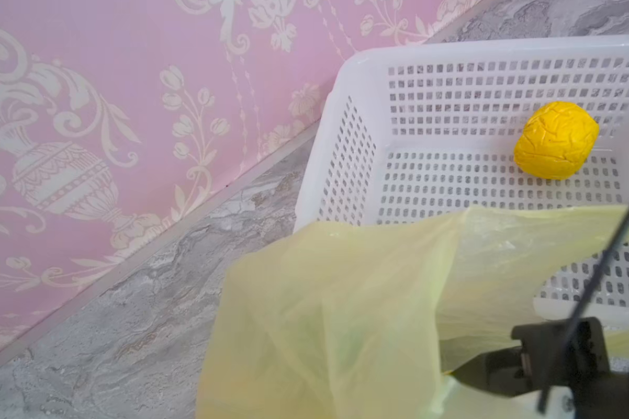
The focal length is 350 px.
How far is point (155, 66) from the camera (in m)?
0.36
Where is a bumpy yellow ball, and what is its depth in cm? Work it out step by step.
Position in the image: (554, 146)
Edge pixels: (525, 126), (587, 155)
Size in pixels = sqrt((587 - 525)**2 + (155 - 126)**2) = 68 px
Actual size ~ 6.5 cm
Distance = focal length * actual size / size in pixels = 350 * 6.5 / 68 = 33.5 cm
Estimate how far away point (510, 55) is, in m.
0.35
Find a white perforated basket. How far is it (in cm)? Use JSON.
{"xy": [429, 109], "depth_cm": 41.5}
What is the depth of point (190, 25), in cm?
35.4
